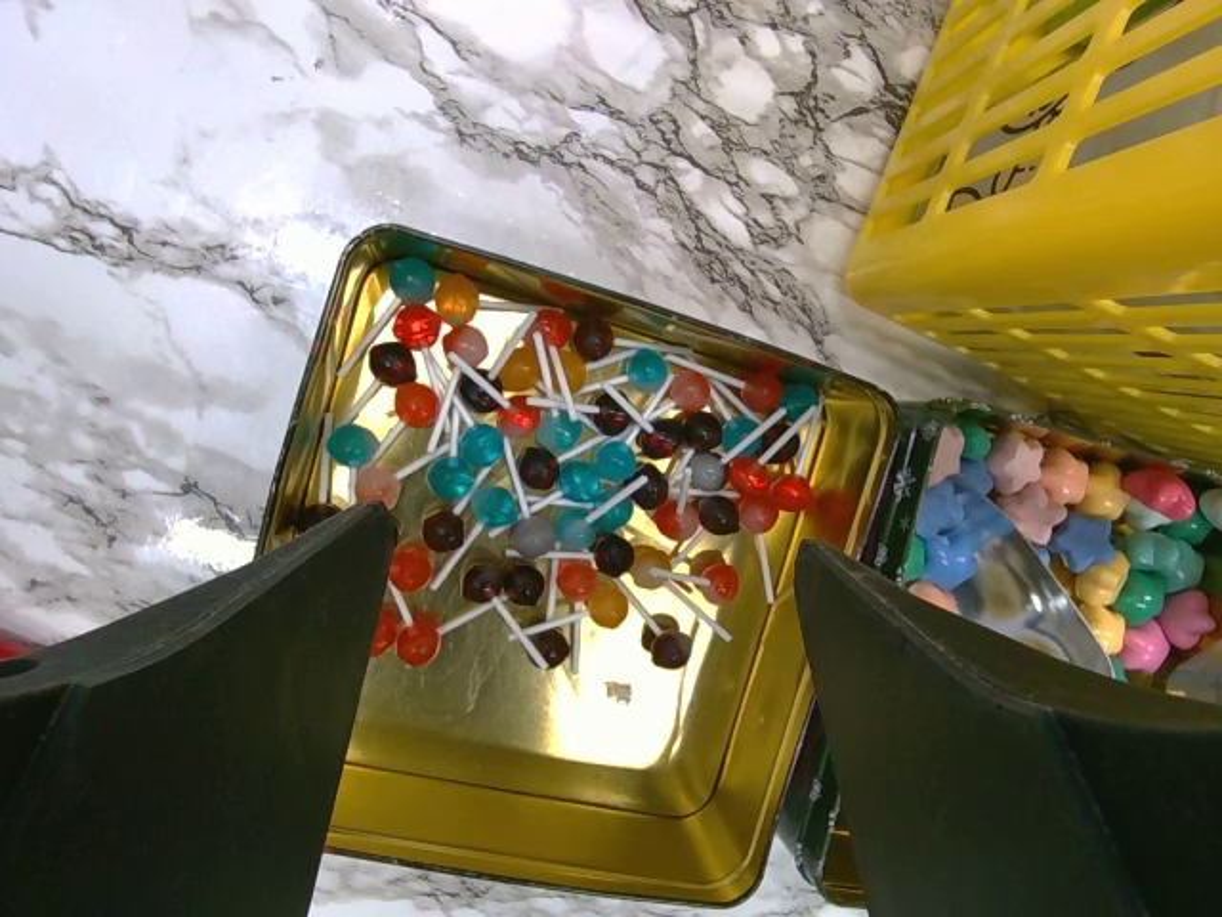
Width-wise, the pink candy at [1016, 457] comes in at 2.2 cm.
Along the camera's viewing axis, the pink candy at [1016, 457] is 27.4 cm out.
